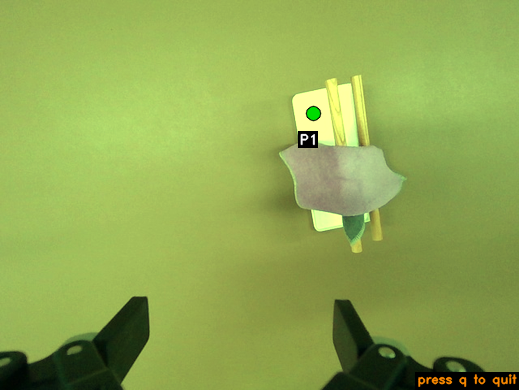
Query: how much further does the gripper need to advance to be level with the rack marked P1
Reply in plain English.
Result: Projected onto the approach axis, the distance from the fingertips to the rack marked P1 comes to 37.9 cm.
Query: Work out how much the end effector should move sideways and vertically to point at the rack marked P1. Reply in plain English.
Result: The in-plane displacement between the gripper axis and the rack marked P1 amounts to 9.6 cm right and 17.2 cm up.
